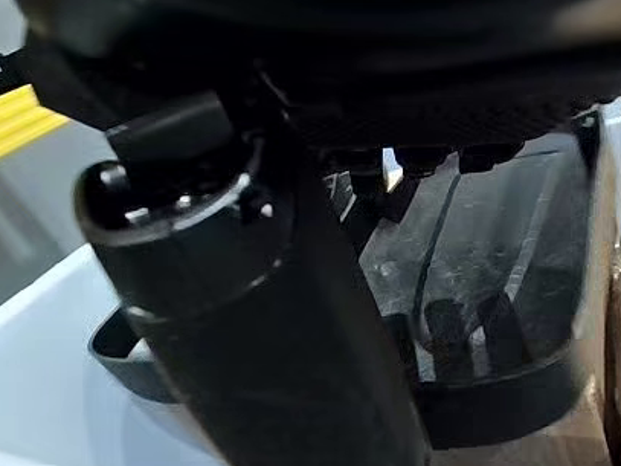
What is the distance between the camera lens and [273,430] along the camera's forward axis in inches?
2.50

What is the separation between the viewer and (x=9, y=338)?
27.6cm

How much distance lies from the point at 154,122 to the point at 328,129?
0.072ft

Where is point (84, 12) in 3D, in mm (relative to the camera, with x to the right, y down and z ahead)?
(-24, -24, 55)

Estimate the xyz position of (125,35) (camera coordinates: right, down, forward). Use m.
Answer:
(-0.020, -0.022, 0.056)

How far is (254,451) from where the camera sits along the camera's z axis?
66 millimetres

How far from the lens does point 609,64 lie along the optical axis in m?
0.052

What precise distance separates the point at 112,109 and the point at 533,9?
0.050 metres

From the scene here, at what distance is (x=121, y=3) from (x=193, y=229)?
25 mm

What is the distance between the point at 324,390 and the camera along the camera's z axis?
6.2 cm

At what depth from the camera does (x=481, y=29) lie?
49 mm

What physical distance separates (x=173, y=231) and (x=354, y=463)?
1.75 inches

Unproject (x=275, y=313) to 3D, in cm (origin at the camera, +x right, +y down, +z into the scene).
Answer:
(-0.4, 1.0, 5.7)

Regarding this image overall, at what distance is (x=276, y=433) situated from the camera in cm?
6.4

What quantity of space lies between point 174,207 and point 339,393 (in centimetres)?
3.3

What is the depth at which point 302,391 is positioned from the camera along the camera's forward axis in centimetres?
6.1

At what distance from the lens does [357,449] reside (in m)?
0.067
